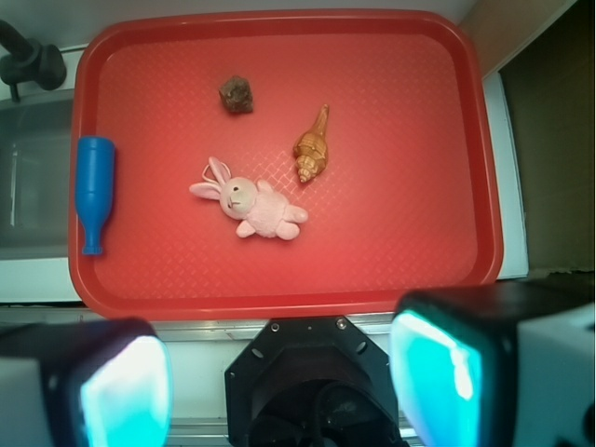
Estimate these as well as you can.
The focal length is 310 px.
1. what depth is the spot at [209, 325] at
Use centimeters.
It's about 28.1 centimeters away.
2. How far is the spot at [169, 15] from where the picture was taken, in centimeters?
The camera is 28.9 centimeters from the spot at [169, 15].
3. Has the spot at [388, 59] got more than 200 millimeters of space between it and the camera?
Yes
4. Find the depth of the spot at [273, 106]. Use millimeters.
Looks like 296 millimeters.
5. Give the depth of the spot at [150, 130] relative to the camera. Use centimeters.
29.1 centimeters.
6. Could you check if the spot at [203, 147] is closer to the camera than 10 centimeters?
No
